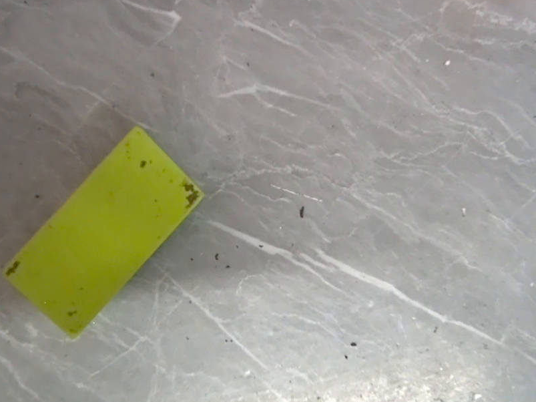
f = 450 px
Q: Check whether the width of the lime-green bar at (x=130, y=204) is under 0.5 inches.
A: Nope
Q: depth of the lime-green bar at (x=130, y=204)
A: Approximately 14.2 centimeters.
